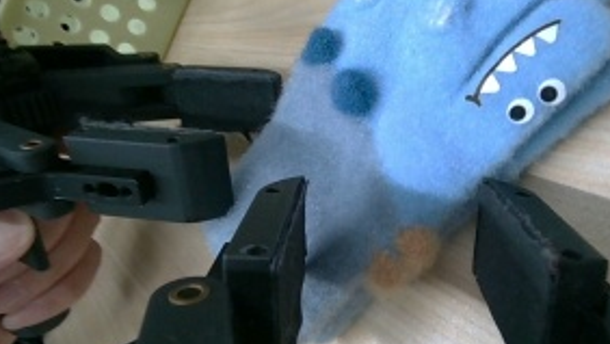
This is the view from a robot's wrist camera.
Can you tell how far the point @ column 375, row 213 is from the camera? Depth: 11.5 centimetres.
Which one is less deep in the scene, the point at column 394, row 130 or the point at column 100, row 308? It looks like the point at column 394, row 130 is nearer.
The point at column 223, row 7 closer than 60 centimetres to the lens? Yep.
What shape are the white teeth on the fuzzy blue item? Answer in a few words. Pointed triangles
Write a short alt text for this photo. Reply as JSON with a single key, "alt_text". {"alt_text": "Black gripper jaws over a fuzzy blue knitted item with googly eyes and a toothy mouth, lying on a pale wooden surface, with a hand and another black gripper at the left."}
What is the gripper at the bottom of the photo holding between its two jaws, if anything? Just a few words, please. Nothing, its jaws are open
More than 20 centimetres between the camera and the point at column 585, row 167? Nope.
